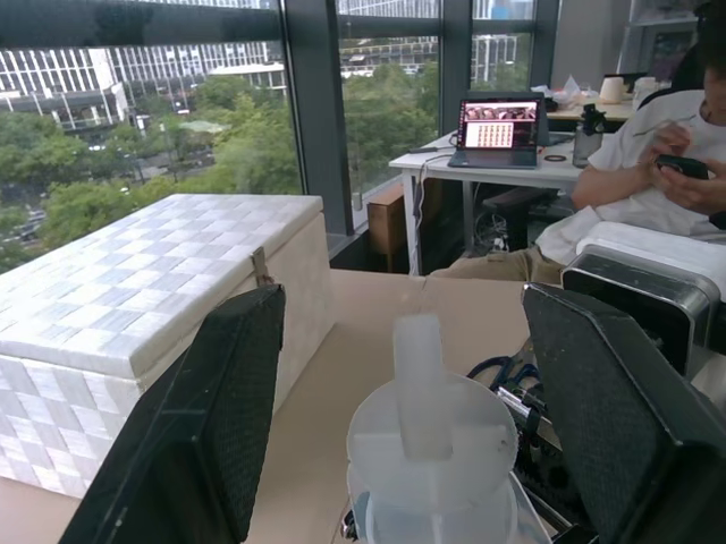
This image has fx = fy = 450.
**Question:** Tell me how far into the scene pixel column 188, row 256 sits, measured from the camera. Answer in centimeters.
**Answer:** Somewhere near 38.4 centimeters.

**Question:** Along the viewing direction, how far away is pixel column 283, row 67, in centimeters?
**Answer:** Depth: 151.9 centimeters.

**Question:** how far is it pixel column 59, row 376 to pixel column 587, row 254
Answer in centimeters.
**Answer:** I'd say 33.1 centimeters.

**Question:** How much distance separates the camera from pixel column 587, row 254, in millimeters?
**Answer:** 150 millimeters from the camera.

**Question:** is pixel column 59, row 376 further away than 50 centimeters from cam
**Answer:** no

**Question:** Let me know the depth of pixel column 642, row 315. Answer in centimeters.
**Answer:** It's about 12.6 centimeters away.

